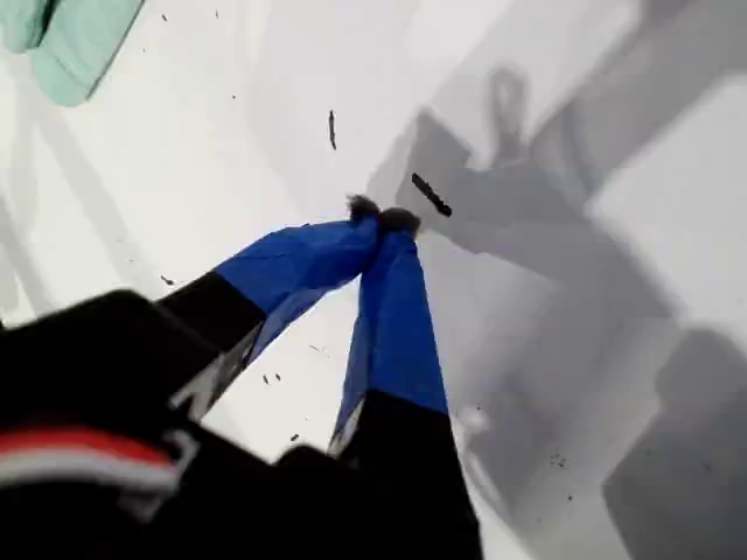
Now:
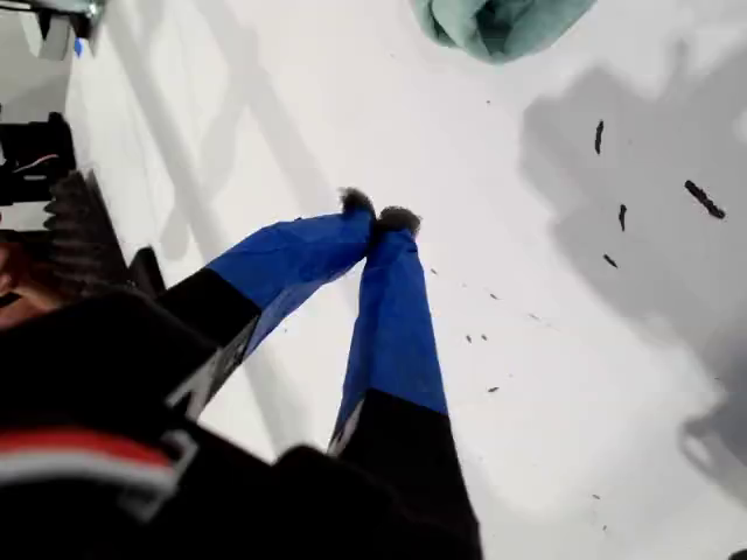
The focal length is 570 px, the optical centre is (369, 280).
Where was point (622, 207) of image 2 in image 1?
hidden
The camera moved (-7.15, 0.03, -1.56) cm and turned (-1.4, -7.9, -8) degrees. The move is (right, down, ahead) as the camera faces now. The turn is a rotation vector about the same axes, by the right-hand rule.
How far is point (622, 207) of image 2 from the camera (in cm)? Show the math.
In image 1: hidden, so can't triangulate
Depth ≈ 22.0 cm
